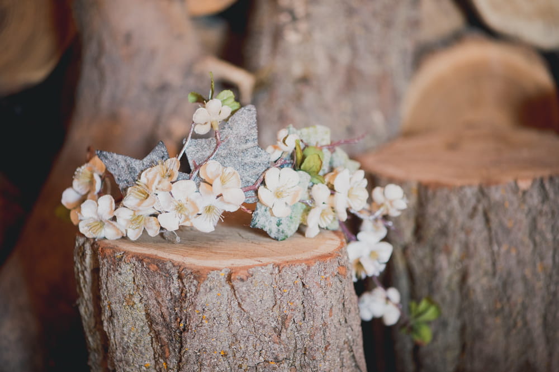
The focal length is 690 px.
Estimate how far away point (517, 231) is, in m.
0.657
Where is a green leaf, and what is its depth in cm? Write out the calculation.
Pixel: (278, 223)
Edge pixels: (250, 222), (301, 220)
Size in the image = √((301 - 250)² + (222 - 220)²) = 51 px
Real size ≈ 3.8 cm
Distance from the camera = focal length · real size / size in the image = 690 · 3.8 / 51 = 51.4 cm
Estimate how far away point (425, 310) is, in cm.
64.9
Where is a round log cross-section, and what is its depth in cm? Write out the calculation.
Pixel: (220, 303)
Edge pixels: (81, 298), (356, 307)
Size in the image = √((356 - 81)² + (307 - 298)²) = 275 px
Real size ≈ 19.8 cm
Distance from the camera = focal length · real size / size in the image = 690 · 19.8 / 275 = 49.7 cm
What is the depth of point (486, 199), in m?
0.652
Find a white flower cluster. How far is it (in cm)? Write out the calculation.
Pixel: (161, 203)
Edge pixels: (77, 219), (238, 187)
Size in the image = √((238 - 77)² + (219 - 187)²) = 164 px
Real size ≈ 11.8 cm
Distance from the camera = focal length · real size / size in the image = 690 · 11.8 / 164 = 49.6 cm
